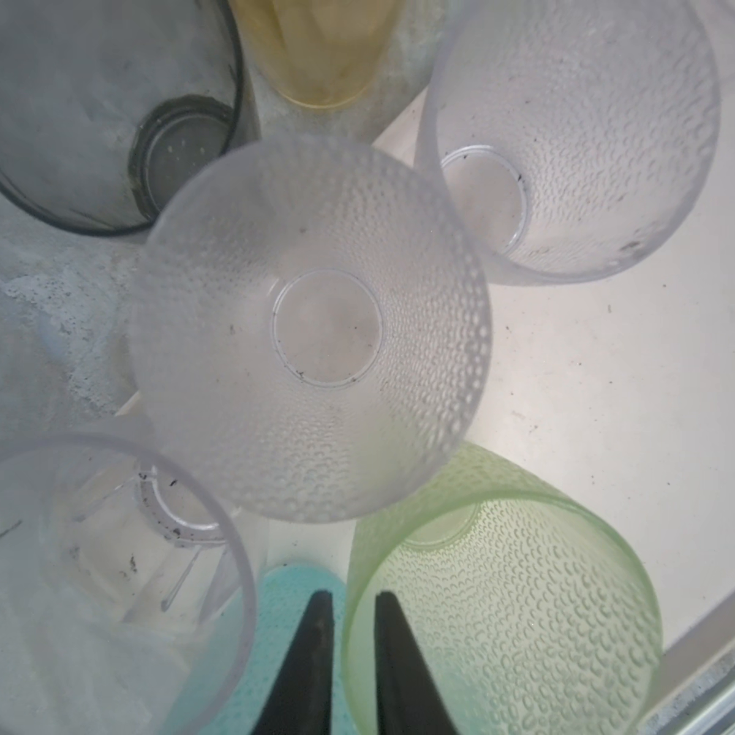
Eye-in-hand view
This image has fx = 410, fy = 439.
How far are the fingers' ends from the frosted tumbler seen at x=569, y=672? 6.6 cm
